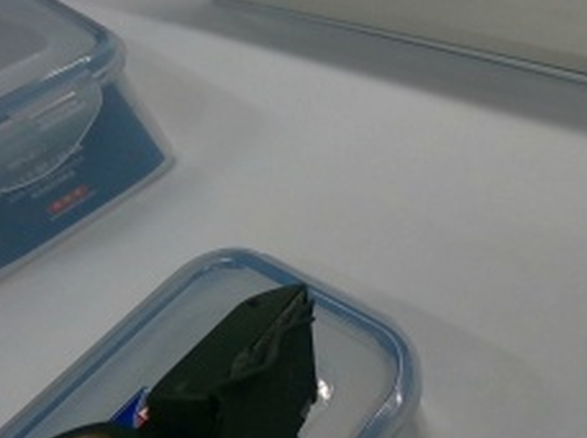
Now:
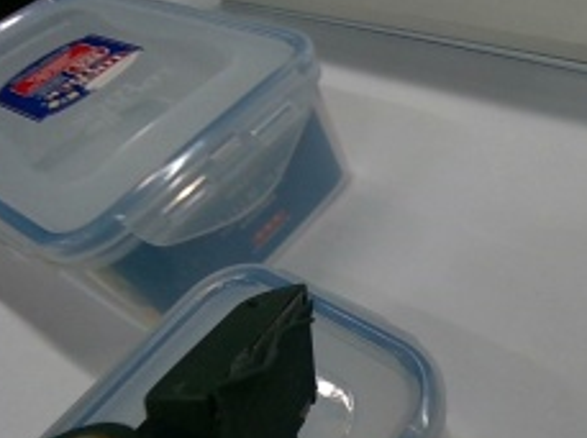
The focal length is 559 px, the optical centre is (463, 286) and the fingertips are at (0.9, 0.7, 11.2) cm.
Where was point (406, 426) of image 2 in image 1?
[381, 404]
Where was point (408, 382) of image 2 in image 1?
[385, 362]
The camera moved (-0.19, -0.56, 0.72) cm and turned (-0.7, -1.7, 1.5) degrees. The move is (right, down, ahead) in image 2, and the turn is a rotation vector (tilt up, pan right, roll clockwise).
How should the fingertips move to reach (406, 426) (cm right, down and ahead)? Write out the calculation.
Same point in image 1: (381, 404)
Lens distortion: small
Corrected for the turn = (381, 404) rotated by (0.7, 1.7, -1.5) degrees = (401, 398)
Parallax in y = 398 - 426 = -28 px
Pixels from centre = 398 - 286 = 112 px
Depth = (focal length * move down - pixels from centre * move ahead) / parallax = (559 * (-0.56) - 112 * 0.72) / (-28) = (-313.04 - 80.64) / (-28) = -393.68 / (-28) = 14.1 cm
Right of the camera = (x - centre x) * depth / focal length = (406 - 463) * 14.1 / 559 = -1.4 cm
Down from the camera = (y - centre y) * depth / focal length = (426 - 286) * 14.1 / 559 = 3.5 cm
Offset = (right, down, depth) - fingertips = (-1.4, 3.5, 14.1) - (0.9, 0.7, 11.2) = (-2.3, 2.8, 2.9) cm
Between the fingers? no
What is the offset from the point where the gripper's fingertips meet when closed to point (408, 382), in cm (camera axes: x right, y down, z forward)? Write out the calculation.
Same point in image 1: (385, 362)
Lens distortion: small
Corrected for the turn = (385, 362) rotated by (0.7, 1.7, -1.5) degrees = (404, 357)
Parallax in y = 357 - 382 = -25 px
Pixels from centre = 357 - 286 = 71 px
Depth = (focal length * move down - pixels from centre * move ahead) / parallax = (559 * (-0.56) - 71 * 0.72) / (-25) = (-313.04 - 51.12) / (-25) = -364.16 / (-25) = 14.6 cm
Right of the camera = (x - centre x) * depth / focal length = (408 - 463) * 14.6 / 559 = -1.4 cm
Down from the camera = (y - centre y) * depth / focal length = (382 - 286) * 14.6 / 559 = 2.5 cm
Offset = (right, down, depth) - fingertips = (-1.4, 2.5, 14.6) - (0.9, 0.7, 11.2) = (-2.3, 1.8, 3.4) cm
Between the fingers? no
